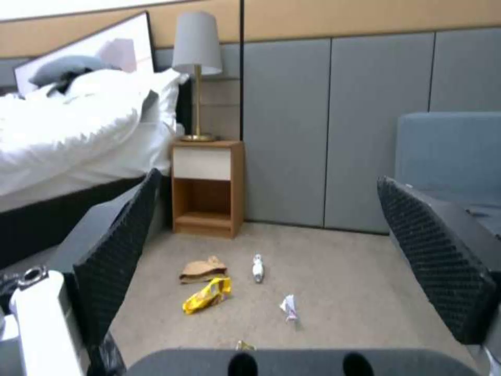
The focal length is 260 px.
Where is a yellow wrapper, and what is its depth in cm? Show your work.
Position in the image: (216, 291)
Opposite edges: (202, 289), (214, 304)
Size in pixels = √((214 - 202)² + (304 - 289)²) = 19 px
Real size ≈ 6.7 cm
Distance from the camera = focal length · real size / size in pixels = 260 · 6.7 / 19 = 91.7 cm
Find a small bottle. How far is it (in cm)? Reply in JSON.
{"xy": [258, 269], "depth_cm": 110.9}
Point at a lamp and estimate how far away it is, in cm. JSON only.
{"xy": [197, 50], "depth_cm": 143.0}
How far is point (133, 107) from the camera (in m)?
1.194
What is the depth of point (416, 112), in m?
1.467
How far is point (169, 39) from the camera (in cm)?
171.2
